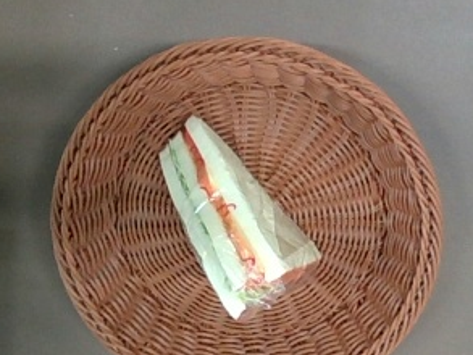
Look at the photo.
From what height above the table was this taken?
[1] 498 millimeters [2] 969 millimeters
1
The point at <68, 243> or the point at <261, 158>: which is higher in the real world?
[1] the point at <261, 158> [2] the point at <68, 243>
2
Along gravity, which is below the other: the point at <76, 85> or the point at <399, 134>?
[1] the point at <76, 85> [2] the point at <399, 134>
1
